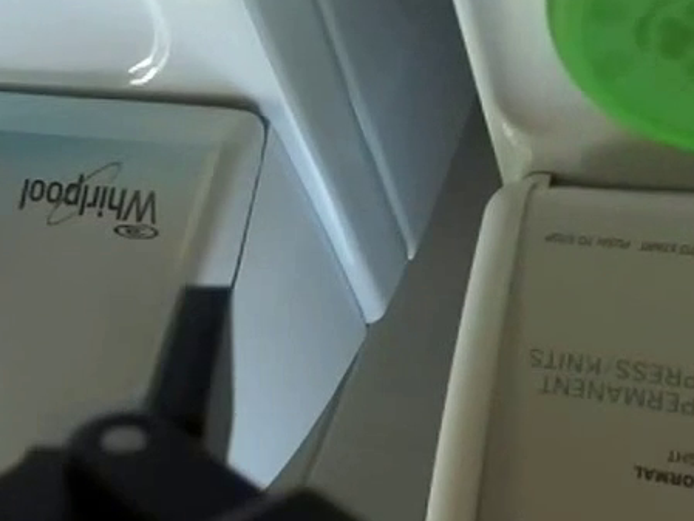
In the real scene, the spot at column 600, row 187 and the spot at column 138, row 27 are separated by 16.9cm, point to point.
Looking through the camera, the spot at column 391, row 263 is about 50.6cm away.
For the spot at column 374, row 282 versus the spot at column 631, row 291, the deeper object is the spot at column 374, row 282.
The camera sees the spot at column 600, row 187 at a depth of 35.9cm.
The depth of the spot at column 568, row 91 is 35.0cm.
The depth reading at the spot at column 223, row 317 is 14.6cm.
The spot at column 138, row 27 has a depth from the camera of 39.7cm.
